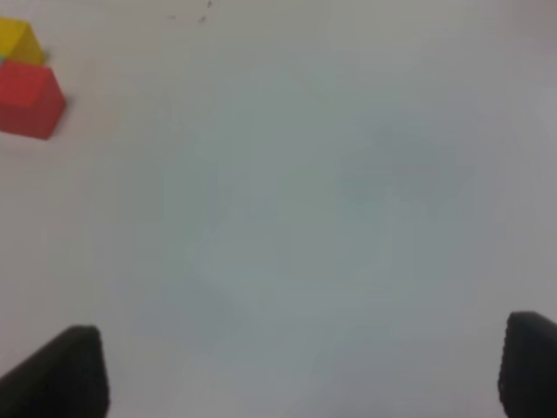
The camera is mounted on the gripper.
Prompt: Roughly how far is pixel (398, 278) from pixel (174, 180) in the actual scene (millimeters)? A rough figure will do. Reply in plain English.
Response: The distance of pixel (398, 278) from pixel (174, 180) is about 149 millimeters.

Prompt: Please tell me the depth of pixel (338, 356) as seen from the camera. [millimeters] A rough figure will do. Reply in plain English.
Response: The distance from the camera to pixel (338, 356) is 288 millimeters.

Prompt: Estimate depth: pixel (485, 347). [millimeters] A rough figure will do. Reply in plain English.
Response: In this image, the depth of pixel (485, 347) is roughly 298 millimeters.

